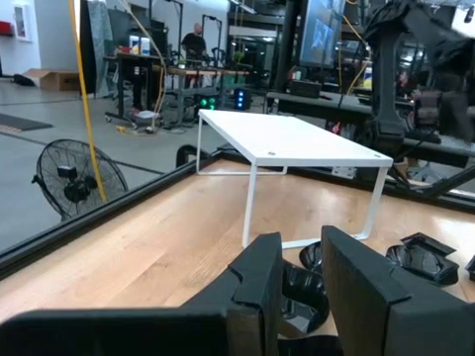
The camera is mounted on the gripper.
Prompt: How would the gripper need to translate, in its own coordinates, for its tips to touch the plates @ (424, 259)?
[A] left: 19.9cm, then down: 19.0cm, then forward: 27.1cm
[B] right: 19.9cm, then up: 19.0cm, then forward: 27.1cm
[C] left: 19.9cm, then up: 19.0cm, then forward: 27.1cm
[D] right: 19.9cm, then down: 19.0cm, then forward: 27.1cm
Response: D

